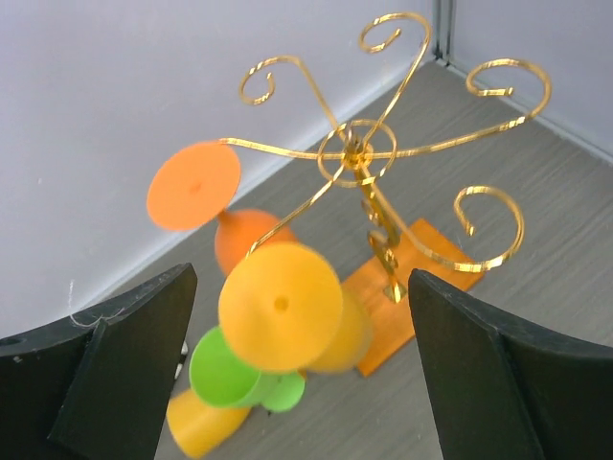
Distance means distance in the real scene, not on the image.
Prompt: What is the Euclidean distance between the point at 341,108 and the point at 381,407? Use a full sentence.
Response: A string stretched from the point at 341,108 to the point at 381,407 would measure 52.4 centimeters.

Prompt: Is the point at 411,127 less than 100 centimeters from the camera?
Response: Yes

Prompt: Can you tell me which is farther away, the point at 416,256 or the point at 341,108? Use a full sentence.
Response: Seen from the camera, of the point at 416,256 and the point at 341,108 the further one is the point at 341,108.

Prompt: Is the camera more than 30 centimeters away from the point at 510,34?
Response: Yes

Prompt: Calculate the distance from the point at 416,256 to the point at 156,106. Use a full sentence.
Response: The distance of the point at 416,256 from the point at 156,106 is about 42.3 centimeters.

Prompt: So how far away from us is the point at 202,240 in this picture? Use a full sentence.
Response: As far as I can tell, the point at 202,240 is 67.4 centimeters from the camera.

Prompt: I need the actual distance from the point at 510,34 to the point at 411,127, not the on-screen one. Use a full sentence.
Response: A string stretched from the point at 510,34 to the point at 411,127 would measure 21.4 centimeters.

